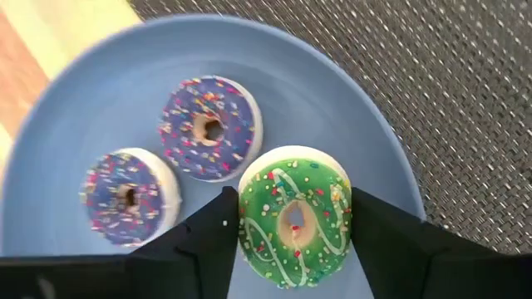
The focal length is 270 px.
The gripper's remaining advance to be level with the small blue-iced sprinkled donut @ 211,100 is 0.026 m.
The separation between the fingertips and the blue plate @ 95,115 measures 0.113 m.
Distance from the claw tips to the small green donut @ 294,178 is estimated at 0.015 m.
The left-right offset of the small blue-iced sprinkled donut @ 211,100 with respect to the end effector is 0.035 m left.
